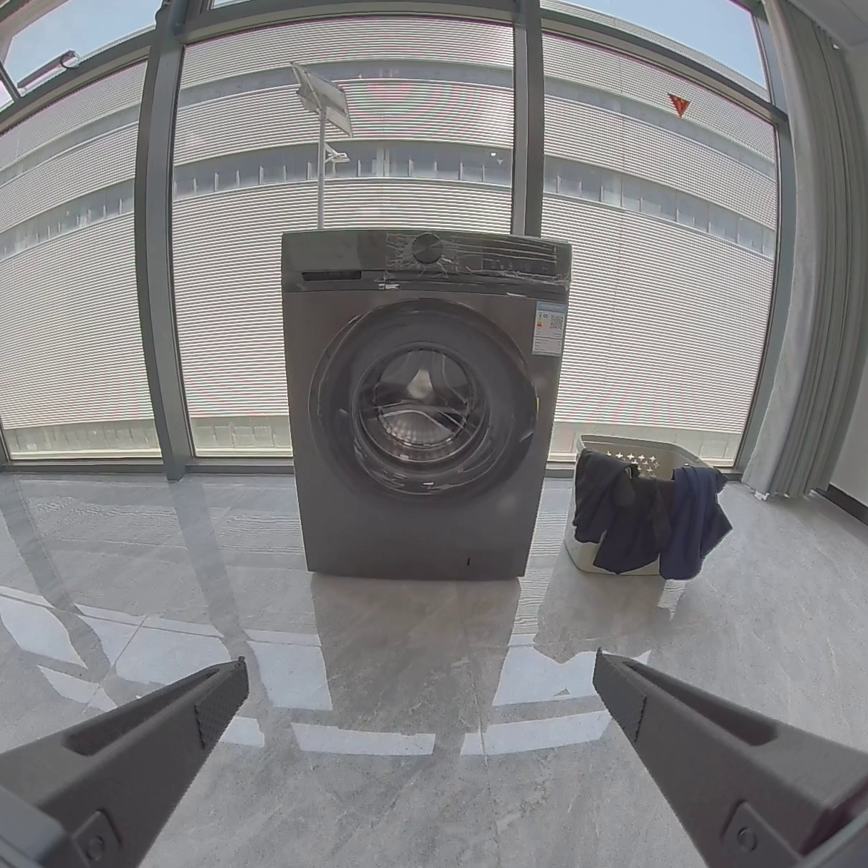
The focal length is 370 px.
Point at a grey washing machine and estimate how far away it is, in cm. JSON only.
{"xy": [424, 344], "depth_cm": 72.3}
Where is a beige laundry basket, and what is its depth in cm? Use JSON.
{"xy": [657, 458], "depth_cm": 108.1}
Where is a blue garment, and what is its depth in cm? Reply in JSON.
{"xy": [700, 523], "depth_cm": 82.1}
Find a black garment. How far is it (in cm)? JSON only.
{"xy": [620, 508], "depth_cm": 85.0}
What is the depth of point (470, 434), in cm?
81.8
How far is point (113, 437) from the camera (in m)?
1.611
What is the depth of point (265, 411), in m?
1.588
